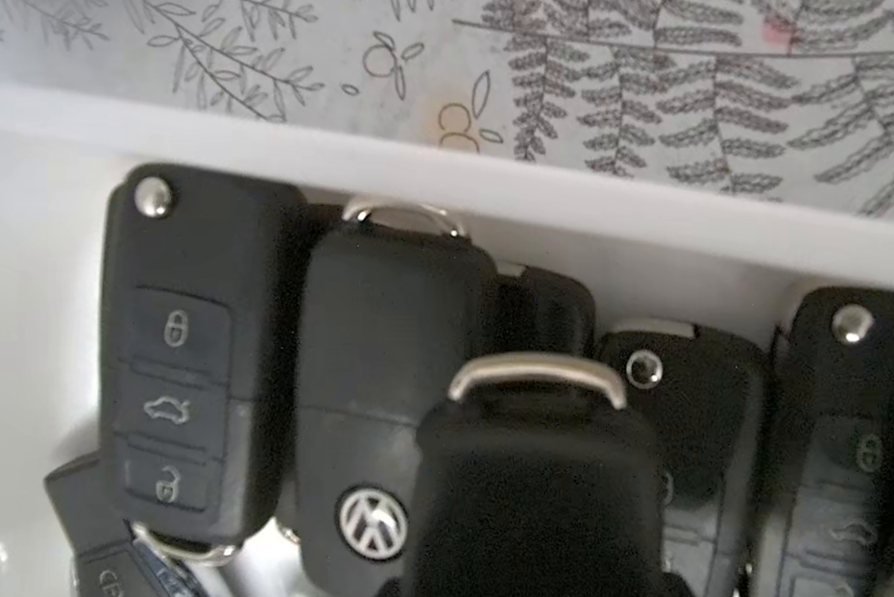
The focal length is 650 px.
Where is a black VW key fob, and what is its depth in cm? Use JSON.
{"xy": [204, 236], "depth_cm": 11.1}
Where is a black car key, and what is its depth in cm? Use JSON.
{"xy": [696, 372], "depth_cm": 11.6}
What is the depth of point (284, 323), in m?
0.11
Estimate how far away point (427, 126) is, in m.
0.14
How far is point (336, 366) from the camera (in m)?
0.11
